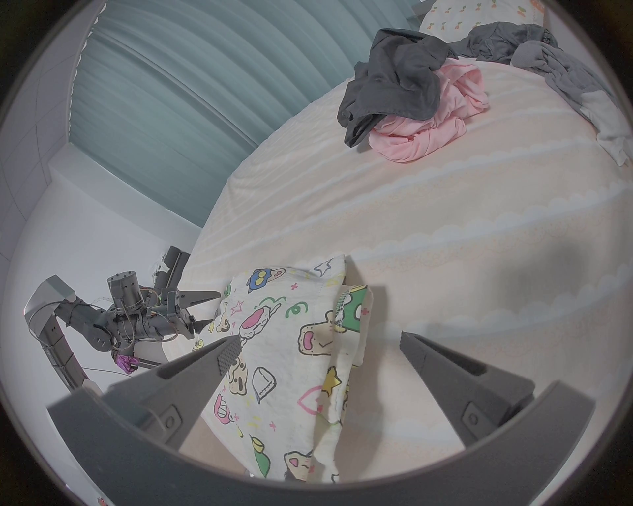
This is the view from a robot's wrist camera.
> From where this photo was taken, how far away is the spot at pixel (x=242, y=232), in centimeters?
About 44.8 cm.
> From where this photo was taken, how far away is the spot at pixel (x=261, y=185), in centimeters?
About 53.0 cm.
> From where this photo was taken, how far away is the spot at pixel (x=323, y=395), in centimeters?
About 9.6 cm.
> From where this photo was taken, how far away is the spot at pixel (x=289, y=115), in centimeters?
About 108.6 cm.
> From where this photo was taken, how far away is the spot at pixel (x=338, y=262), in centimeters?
About 18.1 cm.
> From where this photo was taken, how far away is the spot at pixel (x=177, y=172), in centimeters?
About 143.3 cm.
